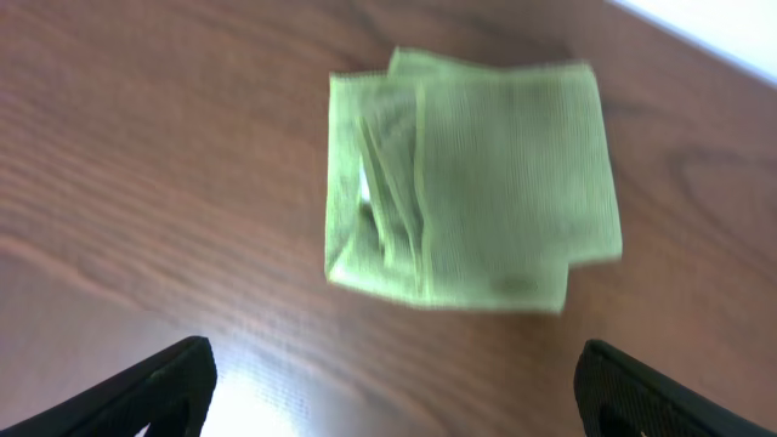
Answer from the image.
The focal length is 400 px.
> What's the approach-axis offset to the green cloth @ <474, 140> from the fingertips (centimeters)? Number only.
16.4
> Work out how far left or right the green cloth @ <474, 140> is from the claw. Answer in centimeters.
right: 5.0
